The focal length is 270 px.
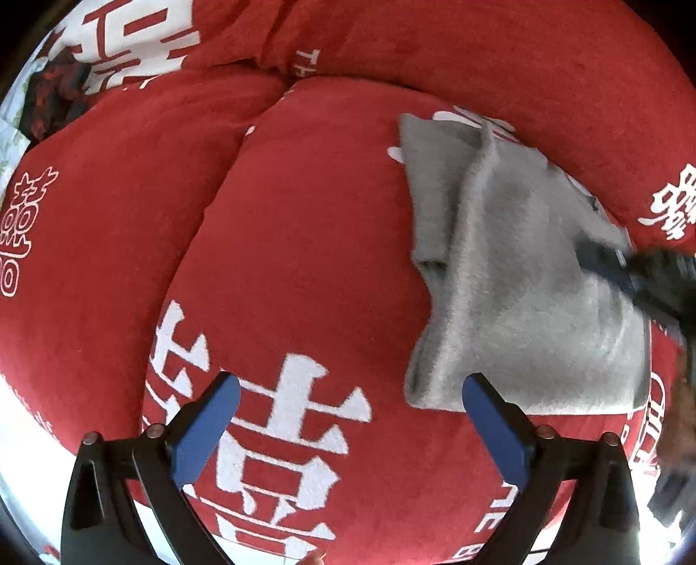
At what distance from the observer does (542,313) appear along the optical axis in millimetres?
164

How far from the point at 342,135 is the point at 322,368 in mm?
191

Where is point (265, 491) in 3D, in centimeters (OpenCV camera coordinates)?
(-5.6, 13.1, 13.7)

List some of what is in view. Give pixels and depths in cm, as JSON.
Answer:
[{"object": "red cushion", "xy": [304, 226], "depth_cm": 18.0}, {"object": "folded grey garment", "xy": [522, 269], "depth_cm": 17.1}]

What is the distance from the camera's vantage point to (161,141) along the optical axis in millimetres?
178

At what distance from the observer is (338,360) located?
0.158m

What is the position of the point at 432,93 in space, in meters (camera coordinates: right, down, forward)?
(0.094, -0.229, 0.231)

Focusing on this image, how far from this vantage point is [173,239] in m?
0.178

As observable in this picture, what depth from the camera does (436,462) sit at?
0.491ft

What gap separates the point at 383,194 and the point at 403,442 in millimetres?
175

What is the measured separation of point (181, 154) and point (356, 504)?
317 mm

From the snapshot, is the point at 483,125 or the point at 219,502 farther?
the point at 483,125

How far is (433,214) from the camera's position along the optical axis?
0.171 m

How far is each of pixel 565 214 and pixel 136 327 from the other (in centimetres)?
41.7

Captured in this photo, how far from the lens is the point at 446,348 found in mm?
145

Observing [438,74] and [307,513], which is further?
[438,74]

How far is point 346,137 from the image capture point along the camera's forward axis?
0.206m
